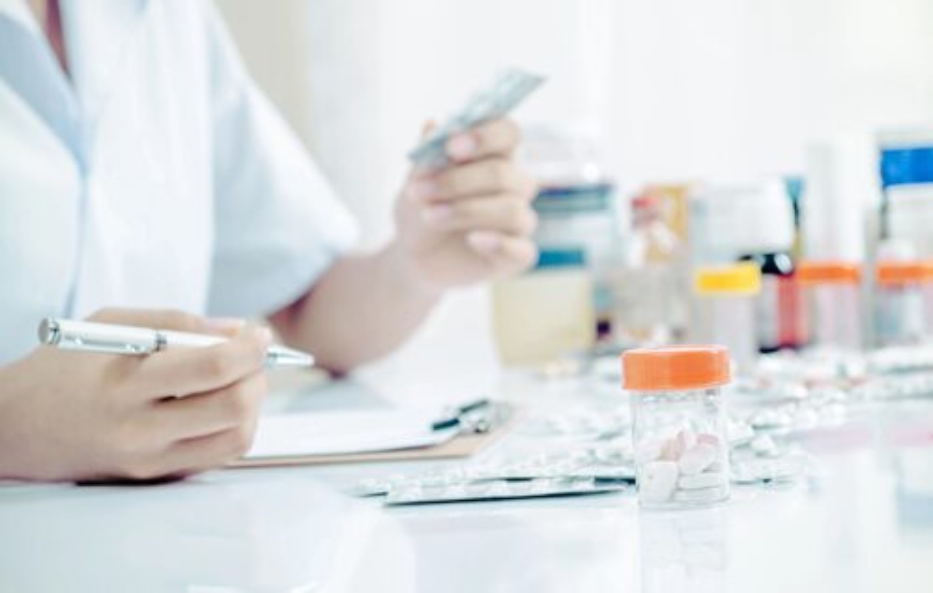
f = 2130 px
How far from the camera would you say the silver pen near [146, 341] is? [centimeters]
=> 105.2
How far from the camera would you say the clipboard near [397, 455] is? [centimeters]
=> 114.4
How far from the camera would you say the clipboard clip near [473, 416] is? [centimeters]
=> 125.5
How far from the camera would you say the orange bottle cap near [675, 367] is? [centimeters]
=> 95.7
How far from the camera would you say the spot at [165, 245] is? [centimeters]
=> 153.1
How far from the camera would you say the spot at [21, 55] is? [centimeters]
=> 137.8
